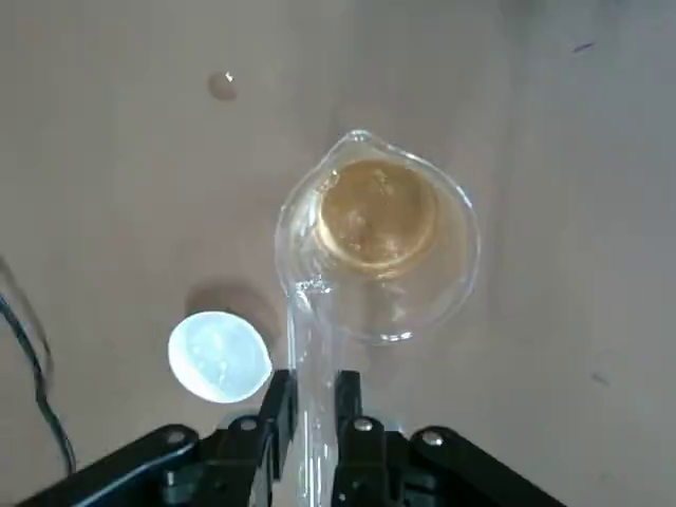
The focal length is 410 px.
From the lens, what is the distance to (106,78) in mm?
238

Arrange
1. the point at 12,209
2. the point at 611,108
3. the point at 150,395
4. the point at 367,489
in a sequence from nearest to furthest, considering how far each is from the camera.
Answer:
the point at 367,489 < the point at 611,108 < the point at 12,209 < the point at 150,395

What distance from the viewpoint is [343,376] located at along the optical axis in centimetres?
14.3

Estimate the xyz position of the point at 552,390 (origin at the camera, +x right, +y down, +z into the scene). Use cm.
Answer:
(14.8, 9.1, 28.3)

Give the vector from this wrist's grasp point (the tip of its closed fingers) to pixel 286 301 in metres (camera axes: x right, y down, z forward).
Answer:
(-0.027, -0.022, 0.117)

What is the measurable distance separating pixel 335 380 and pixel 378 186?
0.112 meters

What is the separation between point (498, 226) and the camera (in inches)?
9.77

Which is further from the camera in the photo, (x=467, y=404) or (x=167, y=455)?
(x=467, y=404)

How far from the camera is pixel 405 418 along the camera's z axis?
0.981 feet

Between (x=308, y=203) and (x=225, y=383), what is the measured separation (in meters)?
0.133

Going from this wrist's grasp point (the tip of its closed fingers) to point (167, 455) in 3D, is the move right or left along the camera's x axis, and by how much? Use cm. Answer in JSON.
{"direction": "left", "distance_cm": 3.3}

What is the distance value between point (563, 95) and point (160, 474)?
0.822ft

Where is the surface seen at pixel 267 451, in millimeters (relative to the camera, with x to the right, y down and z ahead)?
(-19, 51, 108)

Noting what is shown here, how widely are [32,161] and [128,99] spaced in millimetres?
78

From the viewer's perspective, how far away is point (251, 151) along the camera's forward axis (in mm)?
245

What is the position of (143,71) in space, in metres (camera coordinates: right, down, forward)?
(-0.114, -0.109, 0.235)

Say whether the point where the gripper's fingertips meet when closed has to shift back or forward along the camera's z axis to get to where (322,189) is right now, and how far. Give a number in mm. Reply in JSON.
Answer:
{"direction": "forward", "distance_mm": 82}

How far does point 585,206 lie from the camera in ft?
0.790

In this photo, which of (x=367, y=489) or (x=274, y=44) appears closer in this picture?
(x=367, y=489)

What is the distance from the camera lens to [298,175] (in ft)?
0.809

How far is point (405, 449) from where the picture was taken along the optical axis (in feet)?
0.346

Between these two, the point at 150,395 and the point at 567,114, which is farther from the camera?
the point at 150,395

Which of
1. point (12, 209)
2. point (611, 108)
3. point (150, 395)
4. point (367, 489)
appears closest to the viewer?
point (367, 489)

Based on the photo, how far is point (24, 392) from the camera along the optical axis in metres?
0.318

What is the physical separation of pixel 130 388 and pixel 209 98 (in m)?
0.221

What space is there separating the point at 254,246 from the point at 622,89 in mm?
228

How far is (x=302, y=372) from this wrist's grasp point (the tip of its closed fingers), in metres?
0.020
